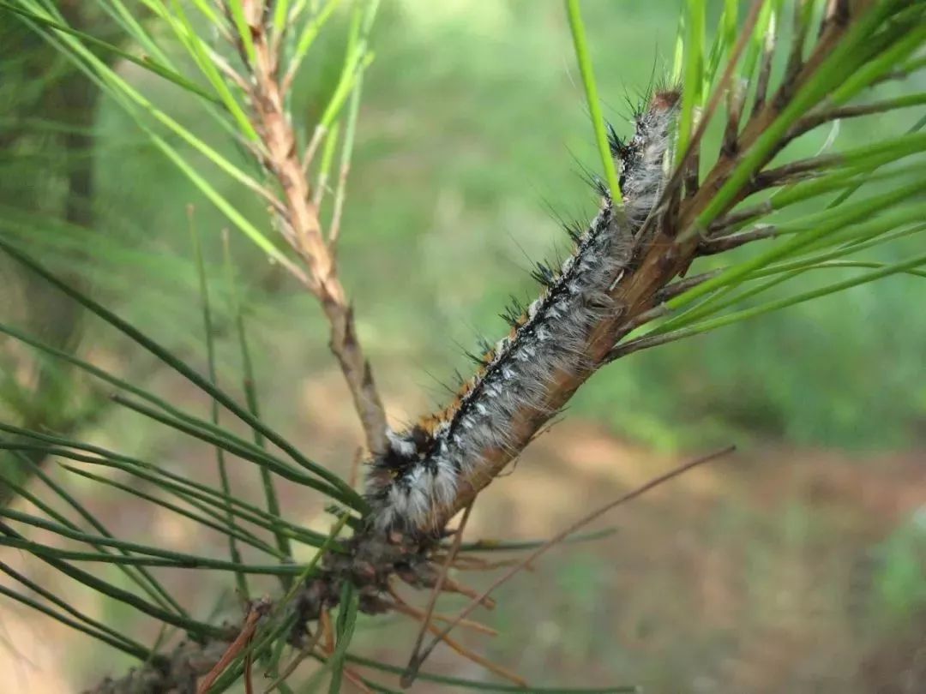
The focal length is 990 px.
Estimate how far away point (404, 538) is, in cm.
11.9
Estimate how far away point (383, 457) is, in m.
0.128
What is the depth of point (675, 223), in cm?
9.8
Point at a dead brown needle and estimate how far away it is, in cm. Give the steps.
Position in the image: (553, 543)
Edges: (400, 682), (733, 446)
Span in the image = √((733 − 400)² + (682 − 446)²) = 408 px
True span ≈ 4.8 cm
Distance from the camera = focal length × true span ÷ span in the image = 990 × 4.8 ÷ 408 = 11.6 cm
